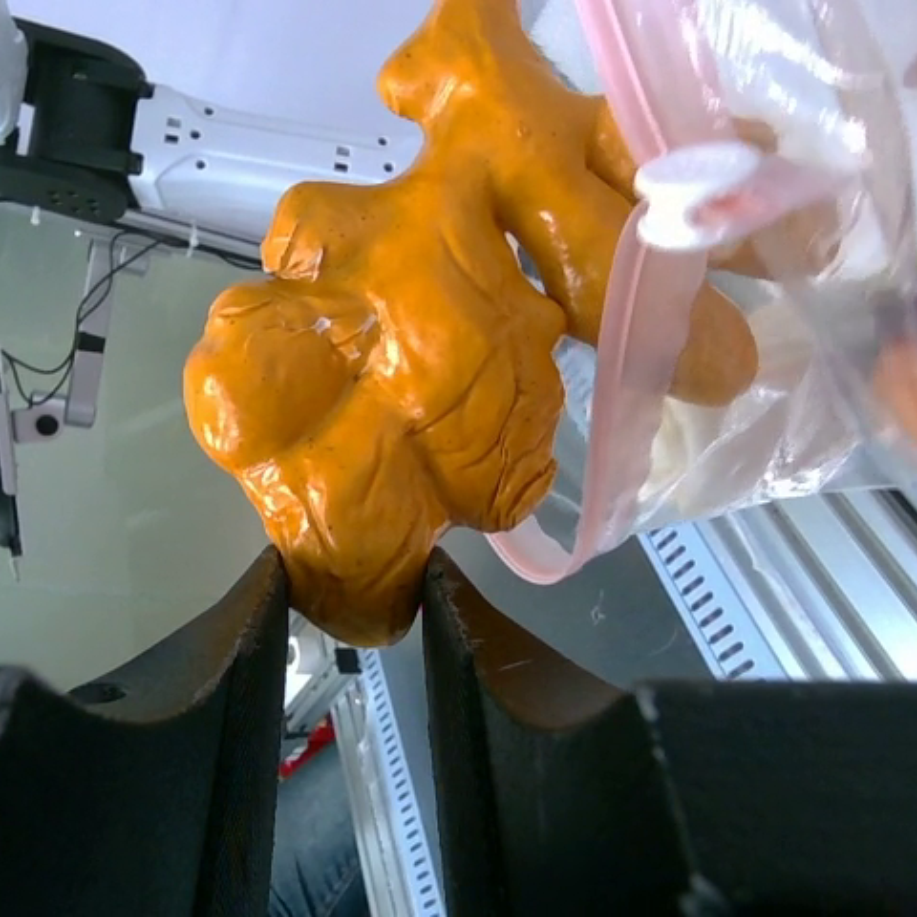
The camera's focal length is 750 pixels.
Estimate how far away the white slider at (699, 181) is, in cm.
13.1
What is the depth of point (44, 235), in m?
0.91
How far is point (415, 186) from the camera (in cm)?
14.0
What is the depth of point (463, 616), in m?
0.10
